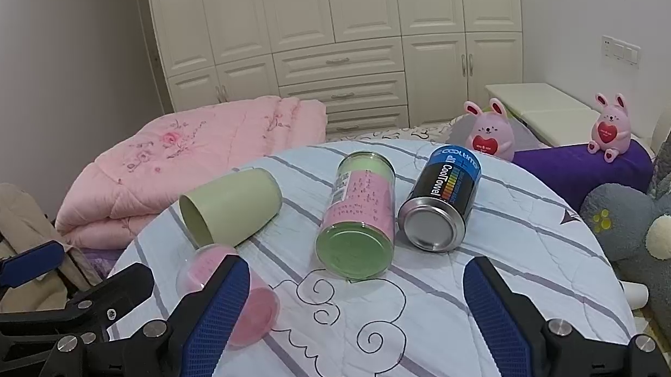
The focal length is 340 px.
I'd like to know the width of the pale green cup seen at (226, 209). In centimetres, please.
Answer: 7.2
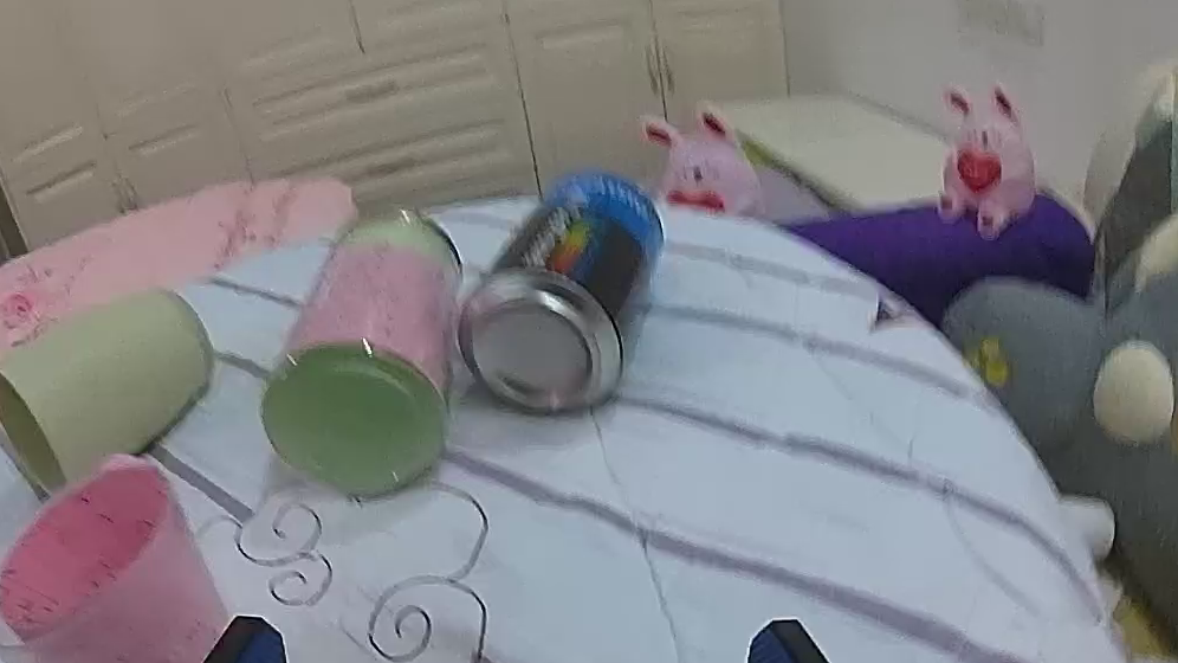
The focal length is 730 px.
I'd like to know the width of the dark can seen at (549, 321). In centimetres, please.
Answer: 5.7
